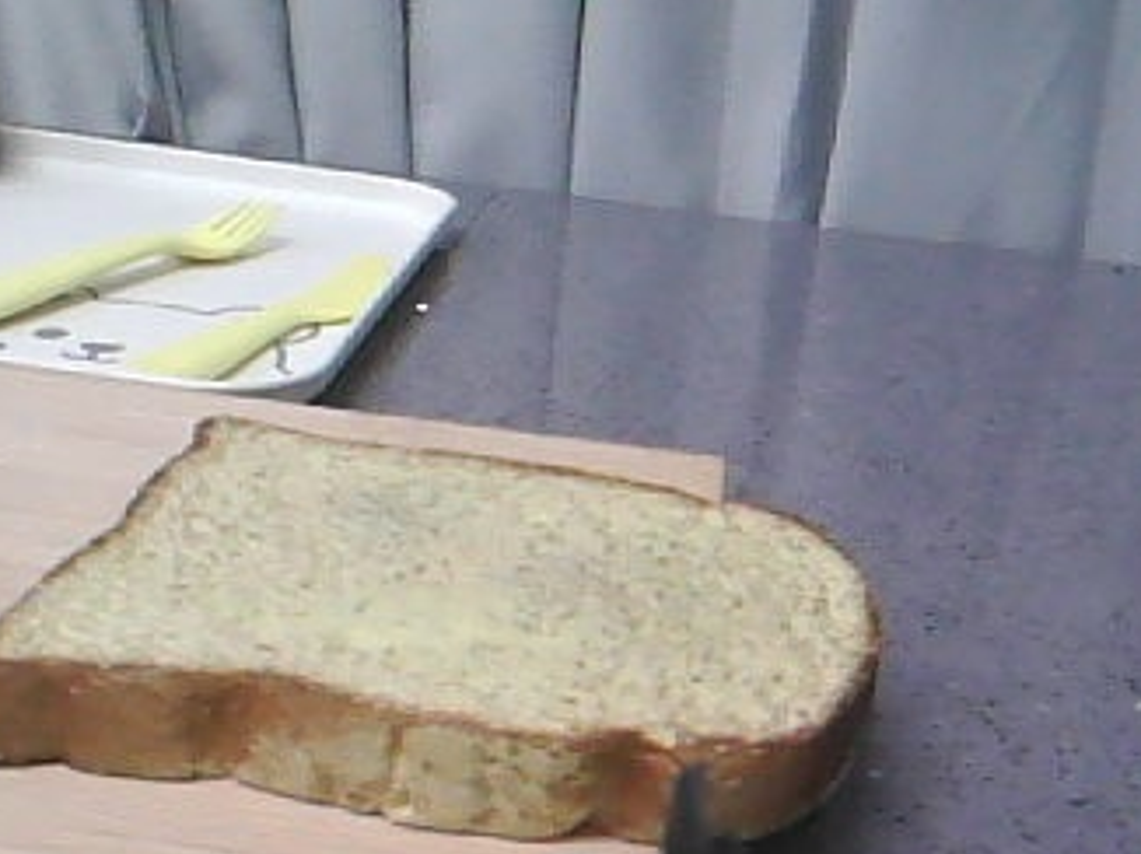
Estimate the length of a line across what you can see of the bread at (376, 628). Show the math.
Physical size ≈ 14.1 cm
Endpoints: (43, 580), (871, 700)
Size in the image = √((871 - 43)² + (700 - 580)²) = 837 px
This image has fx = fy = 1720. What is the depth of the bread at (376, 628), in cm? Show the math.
Distance = focal length · physical size / size in the image = 1720 · 14.1 / 837 = 29.0 cm
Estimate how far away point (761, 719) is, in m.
0.274
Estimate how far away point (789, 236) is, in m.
0.749
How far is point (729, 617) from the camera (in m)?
0.306
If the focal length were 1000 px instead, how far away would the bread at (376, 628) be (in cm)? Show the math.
Distance = focal length · physical size / size in the image = 1000 · 14.1 / 837 = 16.8 cm
